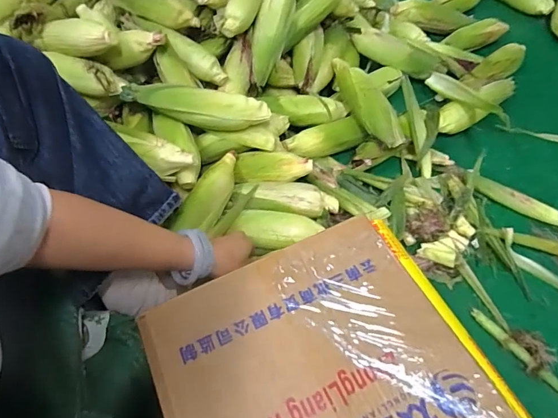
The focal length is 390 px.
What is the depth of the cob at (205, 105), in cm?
70.0
